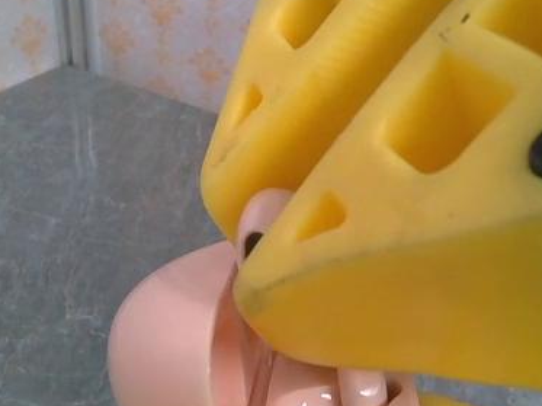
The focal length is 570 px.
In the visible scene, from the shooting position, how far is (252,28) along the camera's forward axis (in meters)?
0.08

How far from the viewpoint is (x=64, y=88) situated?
744 mm

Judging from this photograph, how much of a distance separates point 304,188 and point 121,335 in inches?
1.03

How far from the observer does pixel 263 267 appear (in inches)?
2.25

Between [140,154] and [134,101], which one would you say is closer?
[140,154]

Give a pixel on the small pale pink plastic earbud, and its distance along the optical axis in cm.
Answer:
(262, 216), 6.5 cm

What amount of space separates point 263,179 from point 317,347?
0.070 ft

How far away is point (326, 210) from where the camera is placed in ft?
0.18

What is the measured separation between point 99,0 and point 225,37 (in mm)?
187

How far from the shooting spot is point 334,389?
0.07 meters

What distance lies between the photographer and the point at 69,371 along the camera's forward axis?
0.41 m

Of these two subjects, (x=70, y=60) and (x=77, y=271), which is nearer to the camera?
(x=77, y=271)

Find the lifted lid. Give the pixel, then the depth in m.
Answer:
[169,364], 0.059 m

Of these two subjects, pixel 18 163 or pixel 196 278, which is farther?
pixel 18 163

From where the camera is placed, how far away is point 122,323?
0.213 ft

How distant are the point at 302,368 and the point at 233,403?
0.041 ft

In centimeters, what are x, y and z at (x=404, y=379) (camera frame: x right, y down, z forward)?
(1.8, 2.3, 7.3)

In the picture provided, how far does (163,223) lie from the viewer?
0.55 m

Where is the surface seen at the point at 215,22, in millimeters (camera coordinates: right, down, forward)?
(-68, -227, 736)
